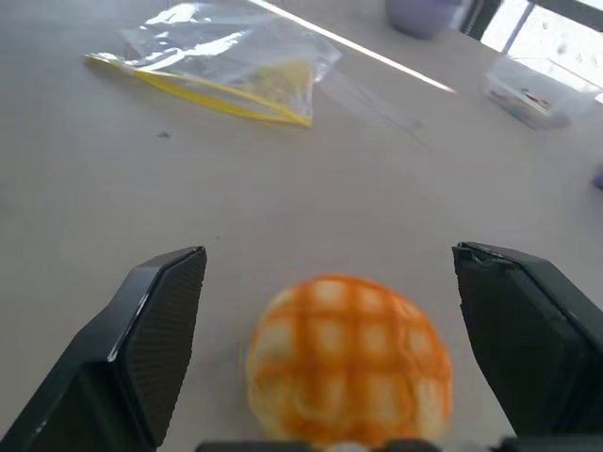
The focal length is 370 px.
[request] After releasing the yellow strip, which way in the camera image should the wrist move to get to the orange snack, left or right?
[reply] Right
[request] After turning the image a quarter turn clockwise, would the orange snack sit above or below the yellow strip?
[reply] Below
[request] Towing the yellow strip and the orange snack away from the lens together, is the yellow strip the trailing one?
[reply] No
[request] Which wording, farther from or closer to, turns 'the orange snack is ___ the lens than the yellow strip' into a correct statement?
[reply] Closer to
